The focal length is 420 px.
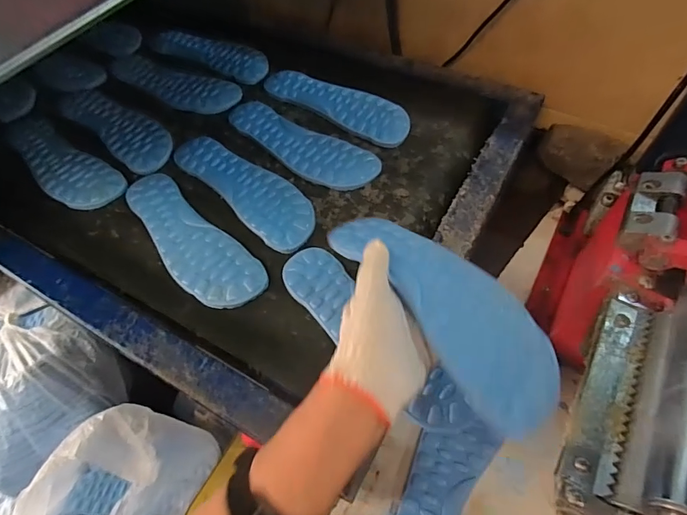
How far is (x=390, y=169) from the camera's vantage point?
567 mm

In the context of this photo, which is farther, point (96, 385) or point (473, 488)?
point (96, 385)

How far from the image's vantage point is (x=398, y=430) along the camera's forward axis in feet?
1.59

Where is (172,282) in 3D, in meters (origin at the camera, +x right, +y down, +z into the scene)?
(-0.197, 0.029, 0.489)

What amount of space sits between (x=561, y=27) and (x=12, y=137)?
32.78 inches

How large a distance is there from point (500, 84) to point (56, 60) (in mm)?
761

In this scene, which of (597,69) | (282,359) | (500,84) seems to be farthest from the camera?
(500,84)

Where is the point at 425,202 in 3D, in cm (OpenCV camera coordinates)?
(10.4, -7.0, 54.2)

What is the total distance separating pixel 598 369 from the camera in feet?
1.02

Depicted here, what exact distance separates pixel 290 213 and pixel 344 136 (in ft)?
0.51

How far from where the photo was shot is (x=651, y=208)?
0.36 m

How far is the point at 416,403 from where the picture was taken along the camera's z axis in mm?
389

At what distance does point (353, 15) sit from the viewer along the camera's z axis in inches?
27.97

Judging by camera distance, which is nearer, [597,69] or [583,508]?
[583,508]

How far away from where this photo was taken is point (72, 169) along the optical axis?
59.4 centimetres

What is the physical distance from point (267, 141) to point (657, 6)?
0.50 metres

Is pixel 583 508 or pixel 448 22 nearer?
pixel 583 508

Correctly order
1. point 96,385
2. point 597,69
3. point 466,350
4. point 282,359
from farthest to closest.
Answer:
point 96,385 → point 597,69 → point 282,359 → point 466,350

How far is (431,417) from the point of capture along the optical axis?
0.39m

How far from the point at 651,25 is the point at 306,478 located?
0.61 meters

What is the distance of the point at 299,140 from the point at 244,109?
0.402 feet

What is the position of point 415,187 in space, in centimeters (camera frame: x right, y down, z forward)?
(9.3, -9.0, 55.1)

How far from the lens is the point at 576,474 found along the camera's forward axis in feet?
0.89
